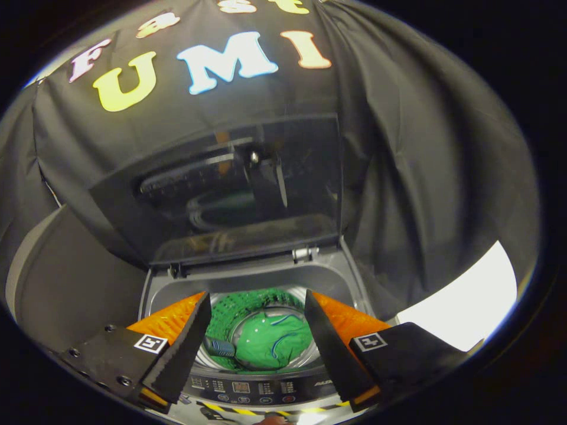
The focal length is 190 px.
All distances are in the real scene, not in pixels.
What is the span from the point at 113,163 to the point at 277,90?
79.9 cm

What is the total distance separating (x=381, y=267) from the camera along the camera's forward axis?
3.105 ft

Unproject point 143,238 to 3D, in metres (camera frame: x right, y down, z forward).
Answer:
(-0.249, 0.052, 0.278)

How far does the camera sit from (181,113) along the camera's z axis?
59.9 centimetres

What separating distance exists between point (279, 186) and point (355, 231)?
936 mm

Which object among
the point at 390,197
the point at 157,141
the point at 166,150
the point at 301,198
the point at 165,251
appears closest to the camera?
the point at 166,150

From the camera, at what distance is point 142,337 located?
0.06 m

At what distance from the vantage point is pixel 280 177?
24.3 centimetres

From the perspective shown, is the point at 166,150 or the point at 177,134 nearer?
the point at 166,150

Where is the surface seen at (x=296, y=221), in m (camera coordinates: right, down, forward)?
(0.021, 0.015, 0.297)

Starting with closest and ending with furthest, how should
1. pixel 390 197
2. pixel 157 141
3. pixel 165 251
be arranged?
pixel 165 251, pixel 157 141, pixel 390 197

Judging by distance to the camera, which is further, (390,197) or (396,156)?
(390,197)

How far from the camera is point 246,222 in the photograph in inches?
11.33

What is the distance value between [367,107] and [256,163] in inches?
28.48

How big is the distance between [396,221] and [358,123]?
0.55 meters

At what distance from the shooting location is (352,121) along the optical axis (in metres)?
0.78

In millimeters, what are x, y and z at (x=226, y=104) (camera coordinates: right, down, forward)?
(-207, -490, 624)

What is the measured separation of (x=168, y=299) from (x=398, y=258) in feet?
3.23

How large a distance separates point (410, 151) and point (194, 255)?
32.03 inches

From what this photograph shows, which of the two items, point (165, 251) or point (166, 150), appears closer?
point (166, 150)

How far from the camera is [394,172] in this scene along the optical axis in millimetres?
702

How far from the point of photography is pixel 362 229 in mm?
1014

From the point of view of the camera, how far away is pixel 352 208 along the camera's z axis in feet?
3.57
